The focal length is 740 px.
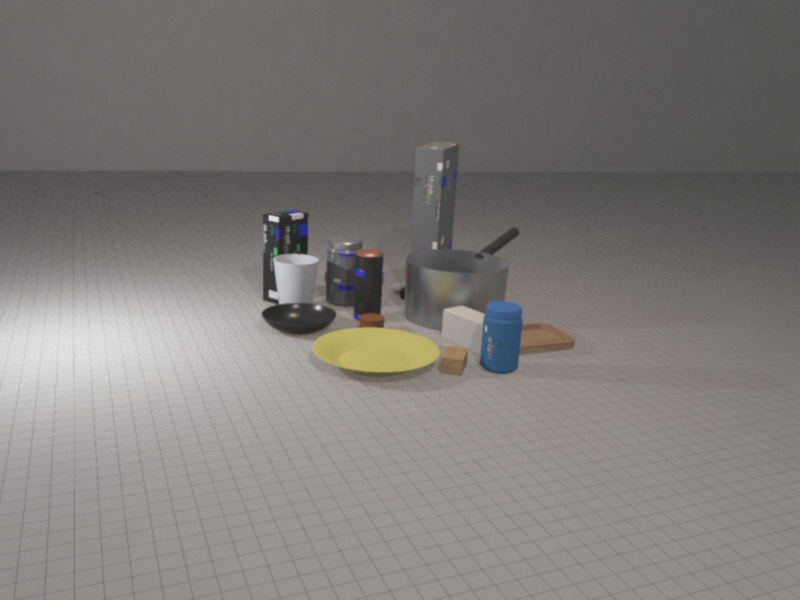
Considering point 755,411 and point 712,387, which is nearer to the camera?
point 755,411

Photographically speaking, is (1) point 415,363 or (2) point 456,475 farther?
(1) point 415,363

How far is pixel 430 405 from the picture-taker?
1.058m

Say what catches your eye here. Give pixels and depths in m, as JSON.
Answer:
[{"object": "bowl", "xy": [298, 317], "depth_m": 1.388}, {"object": "box", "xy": [434, 196], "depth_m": 1.507}]

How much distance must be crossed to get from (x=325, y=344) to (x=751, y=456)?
25.63 inches

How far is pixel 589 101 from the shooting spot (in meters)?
4.145

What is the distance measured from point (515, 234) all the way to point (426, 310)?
1.171 ft

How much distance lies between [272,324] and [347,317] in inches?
7.24

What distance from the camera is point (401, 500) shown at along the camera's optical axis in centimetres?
81.3

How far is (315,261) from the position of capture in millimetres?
1445

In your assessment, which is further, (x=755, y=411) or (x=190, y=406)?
(x=755, y=411)

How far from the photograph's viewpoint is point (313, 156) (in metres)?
3.619

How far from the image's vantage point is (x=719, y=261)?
209.9 cm

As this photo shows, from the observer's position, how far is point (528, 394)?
3.655 ft

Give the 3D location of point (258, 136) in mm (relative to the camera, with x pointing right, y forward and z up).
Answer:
(-668, 3489, 771)

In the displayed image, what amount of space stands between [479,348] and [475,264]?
303mm

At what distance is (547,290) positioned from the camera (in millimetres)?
1699

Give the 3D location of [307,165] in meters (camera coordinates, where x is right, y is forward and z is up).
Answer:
(-0.453, 3.620, 0.658)
